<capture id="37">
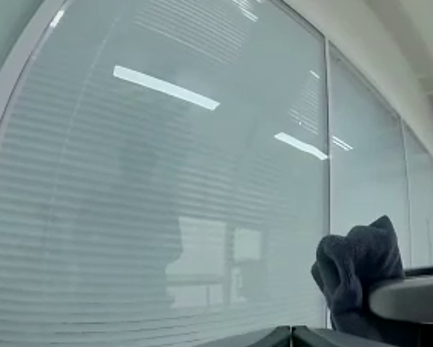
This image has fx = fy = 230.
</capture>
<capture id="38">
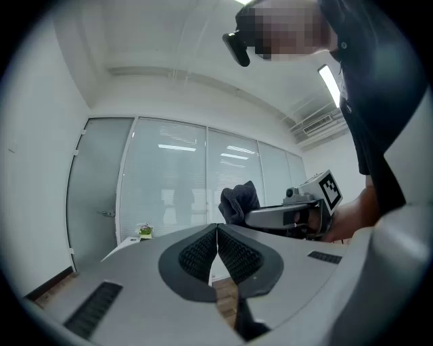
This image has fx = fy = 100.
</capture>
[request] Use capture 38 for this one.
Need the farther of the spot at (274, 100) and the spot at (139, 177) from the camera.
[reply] The spot at (274, 100).
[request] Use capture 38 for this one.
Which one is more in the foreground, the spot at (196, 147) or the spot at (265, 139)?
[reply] The spot at (196, 147).
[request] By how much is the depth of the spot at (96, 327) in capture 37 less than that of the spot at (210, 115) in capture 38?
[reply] 114.4 cm.
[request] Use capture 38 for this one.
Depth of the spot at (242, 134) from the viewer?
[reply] About 174.1 cm.
